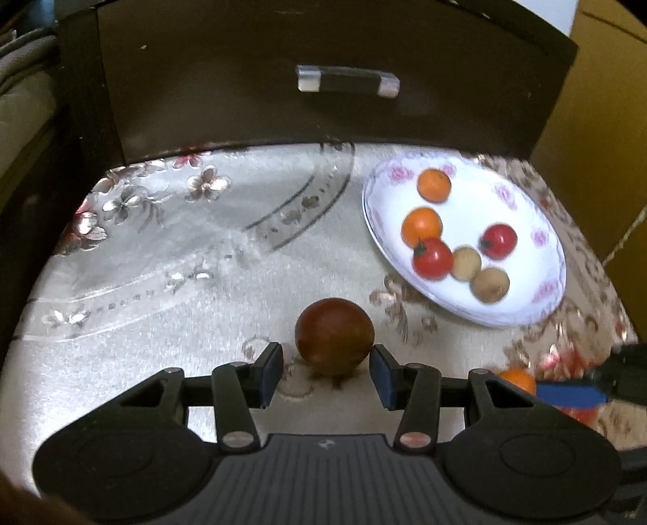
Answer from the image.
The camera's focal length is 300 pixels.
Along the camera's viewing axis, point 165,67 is 18 cm out.
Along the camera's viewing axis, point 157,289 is 18 cm out.
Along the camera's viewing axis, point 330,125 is 27 cm out.
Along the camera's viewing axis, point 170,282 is 19 cm out.
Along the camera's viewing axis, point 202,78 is 20 cm out.
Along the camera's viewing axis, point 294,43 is 19 cm out.
